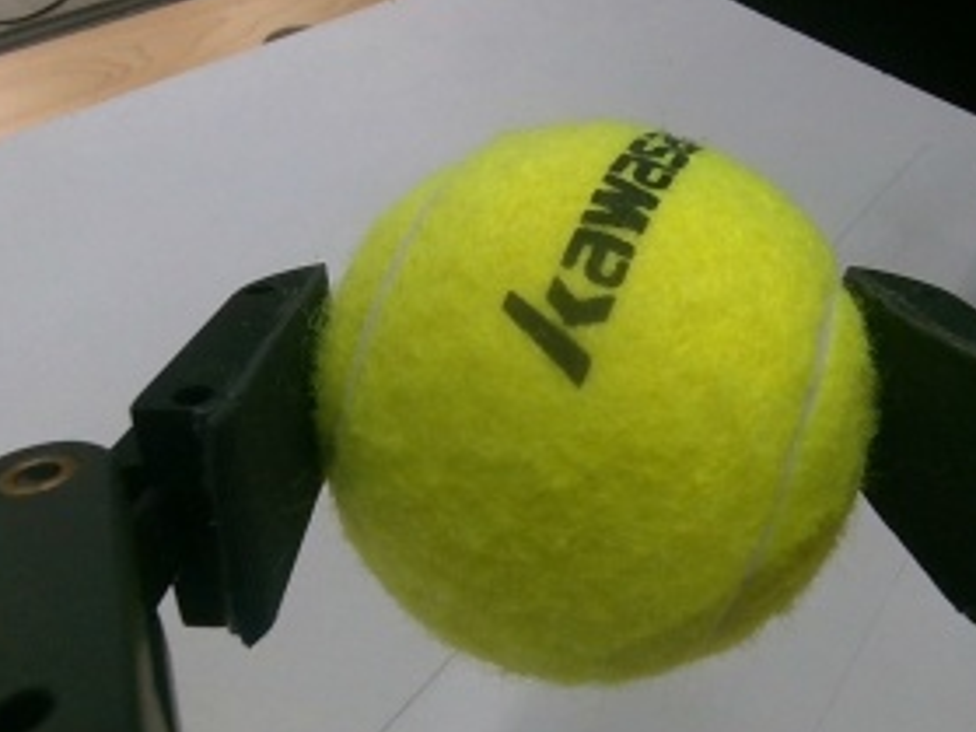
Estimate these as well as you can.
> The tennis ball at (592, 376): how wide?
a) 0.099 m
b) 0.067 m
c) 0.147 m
b) 0.067 m
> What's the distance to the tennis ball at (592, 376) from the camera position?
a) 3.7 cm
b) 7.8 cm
b) 7.8 cm
